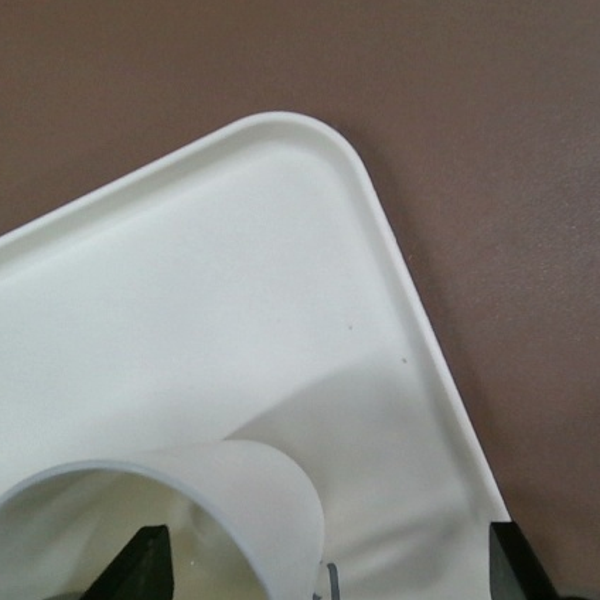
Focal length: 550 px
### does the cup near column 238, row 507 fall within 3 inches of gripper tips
yep

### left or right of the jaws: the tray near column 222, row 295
left

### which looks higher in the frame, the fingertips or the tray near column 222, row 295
the tray near column 222, row 295

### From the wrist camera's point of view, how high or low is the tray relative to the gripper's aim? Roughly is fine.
up: 3 inches

